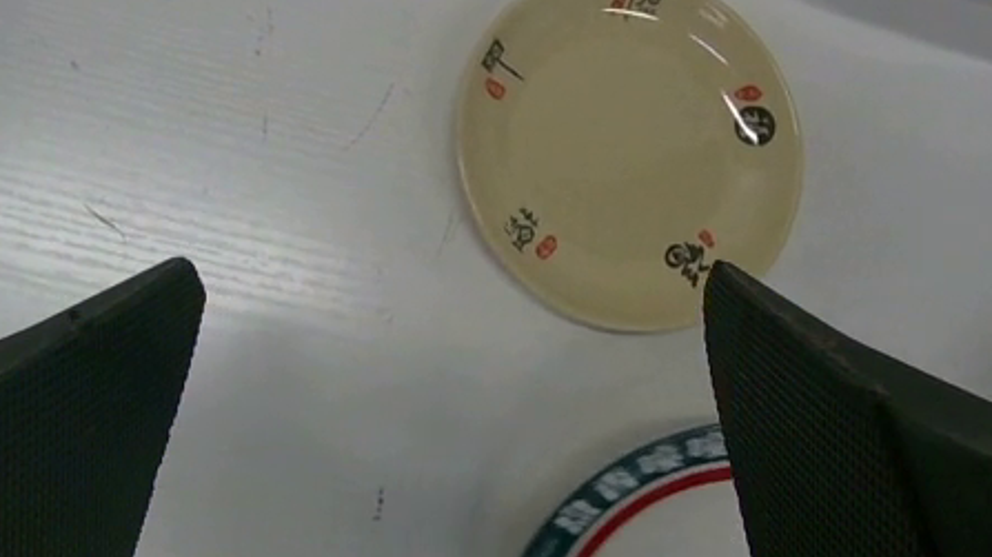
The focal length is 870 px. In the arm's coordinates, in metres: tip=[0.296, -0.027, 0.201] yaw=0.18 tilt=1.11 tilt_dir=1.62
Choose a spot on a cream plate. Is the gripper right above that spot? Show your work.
Cream plate: pixel (631, 147)
Going straight down, the gripper lands at: (339, 326)
Error right in the image ≈ 0.119 m
Error up in the image ≈ 0.076 m
Image right, in the arm's axes = (cos(yaw), sin(yaw)) = (cos(0.18), sin(0.18)) = (0.984, 0.179)
Image up, in the arm's axes = (-sin(yaw), cos(yaw)) = (-0.179, 0.984)
Move = error right · image right + error up · image up = 0.119 · (0.984, 0.179) + 0.076 · (-0.179, 0.984) = (0.103, 0.096) m
New position = tip + move = (0.296, -0.027) + (0.103, 0.096) = (0.399, 0.069) m
Length of the move = √(0.103² + 0.096²) = 0.141 m
Lined up (within 0.02 m)? 0.141 ≥ 0.02, so no
